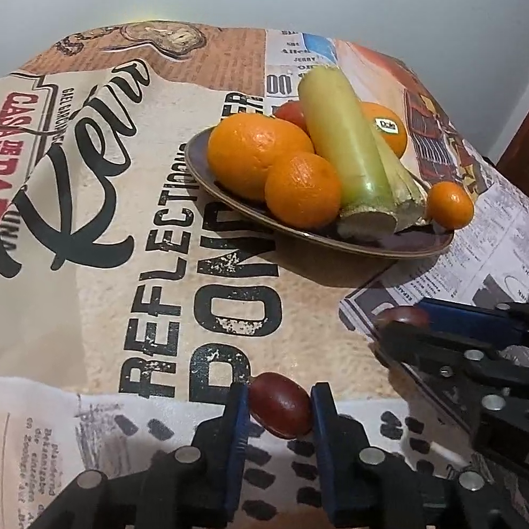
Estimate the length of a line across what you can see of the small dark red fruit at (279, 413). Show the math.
Physical size ≈ 2.5 cm
Opposite edges: (279, 374), (279, 437)
Size in pixels = 437 - 374 = 63 px
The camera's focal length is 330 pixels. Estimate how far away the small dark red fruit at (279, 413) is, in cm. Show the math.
Distance = focal length * physical size / size in pixels = 330 * 2.5 / 63 = 13.1 cm
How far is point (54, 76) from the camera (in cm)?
23.1
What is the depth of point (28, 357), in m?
0.11
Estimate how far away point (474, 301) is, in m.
0.20
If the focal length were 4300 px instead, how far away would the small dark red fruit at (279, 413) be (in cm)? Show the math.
Distance = focal length * physical size / size in pixels = 4300 * 2.5 / 63 = 170.6 cm
